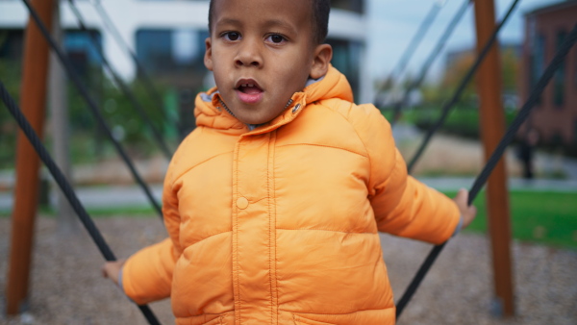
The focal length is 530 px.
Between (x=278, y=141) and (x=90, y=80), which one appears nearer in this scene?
(x=278, y=141)

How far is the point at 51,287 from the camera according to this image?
4047mm

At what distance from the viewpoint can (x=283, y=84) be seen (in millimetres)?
1239

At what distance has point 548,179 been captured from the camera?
1037 centimetres

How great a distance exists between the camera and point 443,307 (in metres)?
3.69

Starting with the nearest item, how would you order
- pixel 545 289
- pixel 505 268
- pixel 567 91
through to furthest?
pixel 505 268 → pixel 545 289 → pixel 567 91

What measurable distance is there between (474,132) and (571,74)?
4503 mm

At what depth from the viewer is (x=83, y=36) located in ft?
57.8

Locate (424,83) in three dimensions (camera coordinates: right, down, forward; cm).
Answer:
(764, -446, 2983)

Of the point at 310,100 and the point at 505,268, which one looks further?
the point at 505,268

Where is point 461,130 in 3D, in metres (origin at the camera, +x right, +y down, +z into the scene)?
(5.32, -0.99, 16.36)

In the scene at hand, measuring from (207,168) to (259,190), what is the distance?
167 mm

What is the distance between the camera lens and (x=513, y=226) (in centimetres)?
618

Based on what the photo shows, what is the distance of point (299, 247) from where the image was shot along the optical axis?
1202 millimetres

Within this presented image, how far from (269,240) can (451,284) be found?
334 centimetres

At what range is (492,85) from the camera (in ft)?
10.2

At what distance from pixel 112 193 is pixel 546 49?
32.3ft

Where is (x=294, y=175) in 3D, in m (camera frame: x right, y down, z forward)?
(0.01, 0.03, 1.24)

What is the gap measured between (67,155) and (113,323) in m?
2.17

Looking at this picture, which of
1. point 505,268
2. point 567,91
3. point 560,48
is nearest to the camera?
point 560,48

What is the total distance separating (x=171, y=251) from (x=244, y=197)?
42 cm

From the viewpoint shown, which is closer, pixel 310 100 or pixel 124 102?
pixel 310 100

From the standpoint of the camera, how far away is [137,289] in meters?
1.60
